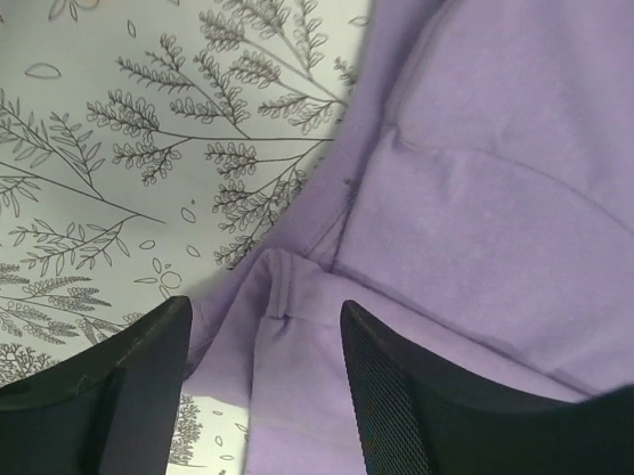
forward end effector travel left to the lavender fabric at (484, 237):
0.041 m
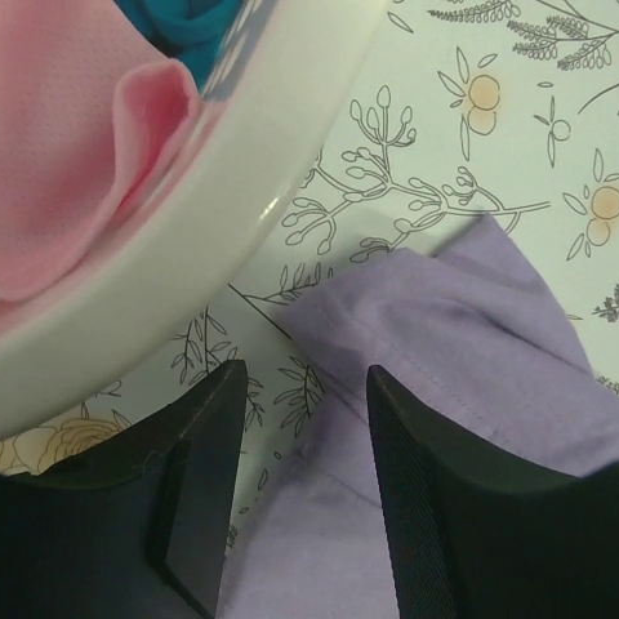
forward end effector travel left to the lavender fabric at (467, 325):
0.016 m
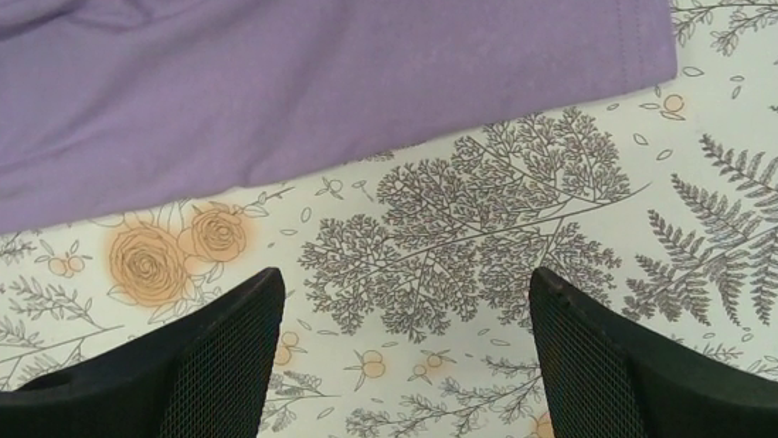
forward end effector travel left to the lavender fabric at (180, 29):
0.132 m
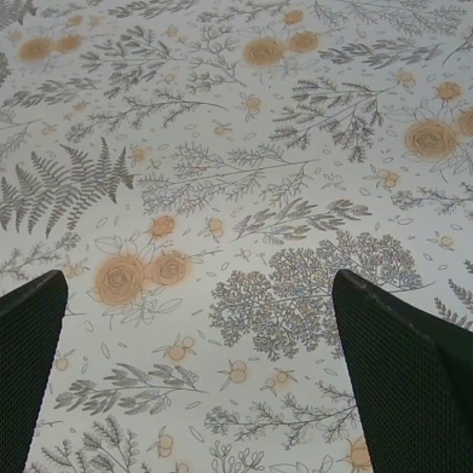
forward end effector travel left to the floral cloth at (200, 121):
0.276 m
